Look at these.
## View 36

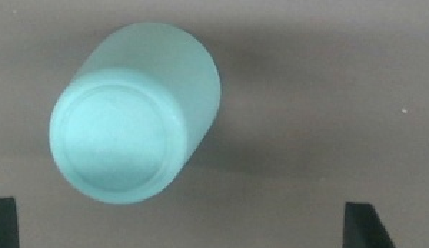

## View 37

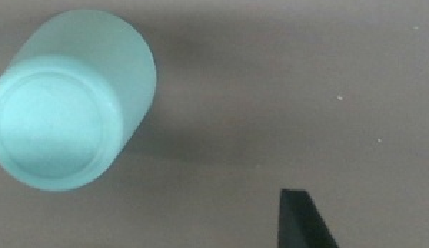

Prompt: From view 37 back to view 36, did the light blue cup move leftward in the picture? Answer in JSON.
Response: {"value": "no"}

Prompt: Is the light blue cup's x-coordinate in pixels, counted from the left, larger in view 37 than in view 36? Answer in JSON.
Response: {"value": "no"}

